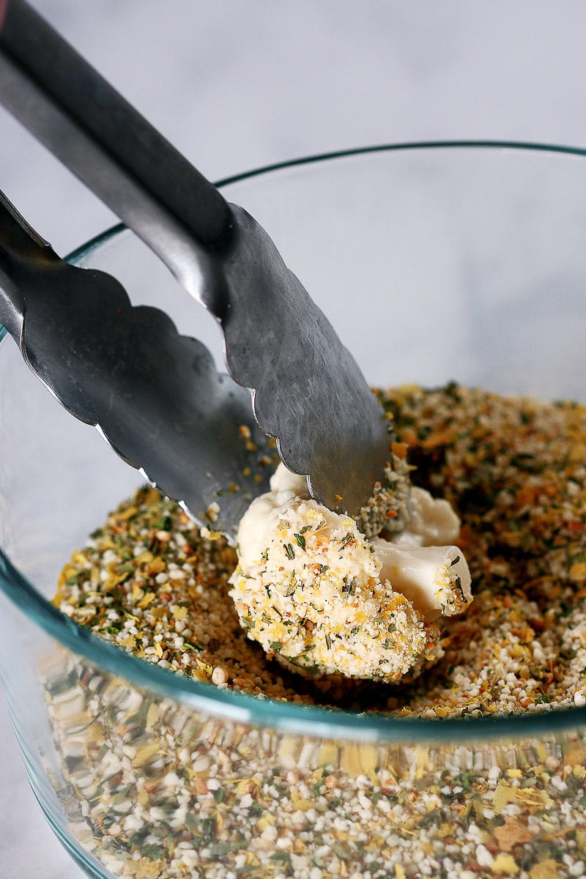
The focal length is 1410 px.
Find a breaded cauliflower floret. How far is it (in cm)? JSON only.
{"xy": [345, 584], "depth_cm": 29.9}
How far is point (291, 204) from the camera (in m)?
0.401
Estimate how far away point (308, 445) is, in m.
0.308
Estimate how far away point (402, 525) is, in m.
0.342
